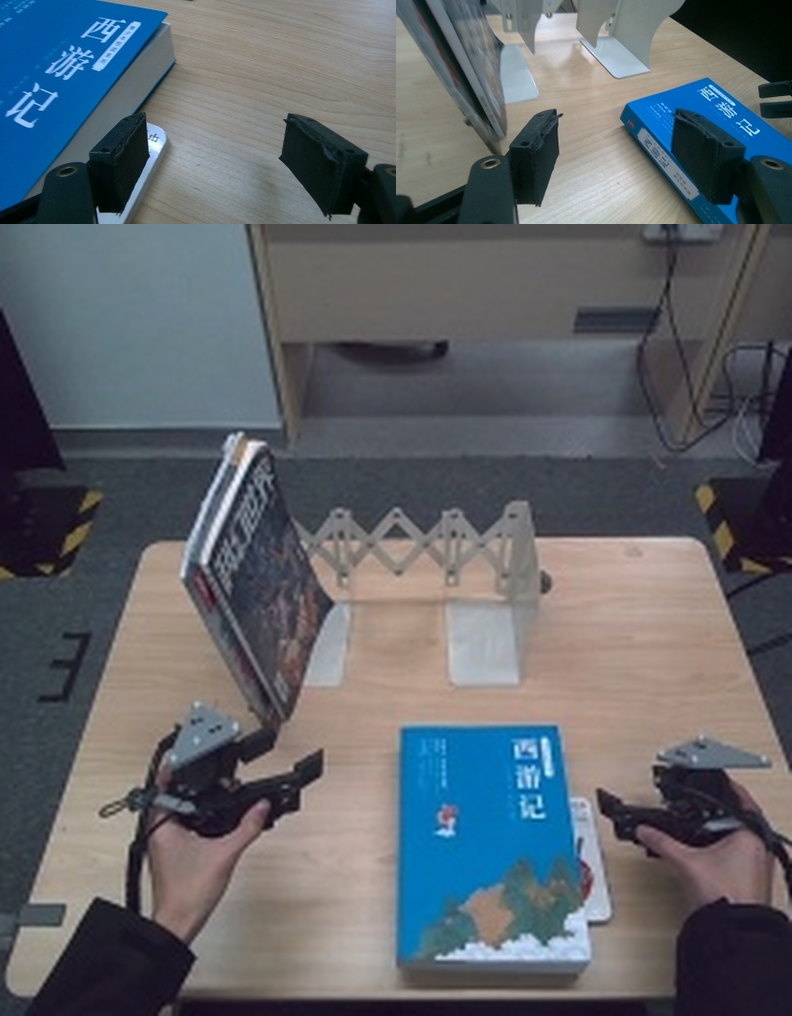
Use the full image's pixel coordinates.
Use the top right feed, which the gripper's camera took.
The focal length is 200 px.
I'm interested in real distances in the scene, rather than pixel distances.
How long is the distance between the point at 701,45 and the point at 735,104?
0.32 meters

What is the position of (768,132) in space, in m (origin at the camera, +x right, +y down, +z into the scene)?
(0.228, 0.027, 0.262)

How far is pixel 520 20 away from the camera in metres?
0.32

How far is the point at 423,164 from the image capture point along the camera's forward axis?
0.19 metres

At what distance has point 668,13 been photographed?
12.75 inches

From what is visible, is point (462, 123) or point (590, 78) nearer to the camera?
point (462, 123)

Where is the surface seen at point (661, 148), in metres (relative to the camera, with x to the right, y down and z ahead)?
(0.072, 0.038, 0.214)

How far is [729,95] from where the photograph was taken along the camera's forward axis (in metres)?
0.30

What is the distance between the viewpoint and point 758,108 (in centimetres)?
38.8

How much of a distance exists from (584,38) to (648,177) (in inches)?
11.98

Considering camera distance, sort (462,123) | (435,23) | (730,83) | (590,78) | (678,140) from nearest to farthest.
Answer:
1. (678,140)
2. (435,23)
3. (462,123)
4. (590,78)
5. (730,83)

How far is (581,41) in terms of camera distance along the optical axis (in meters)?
0.41

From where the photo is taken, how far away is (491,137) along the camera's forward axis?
0.616ft

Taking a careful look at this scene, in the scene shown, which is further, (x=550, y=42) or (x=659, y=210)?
(x=550, y=42)

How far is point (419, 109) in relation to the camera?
226 millimetres

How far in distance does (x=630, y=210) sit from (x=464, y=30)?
21.7cm

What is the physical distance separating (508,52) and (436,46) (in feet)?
0.76
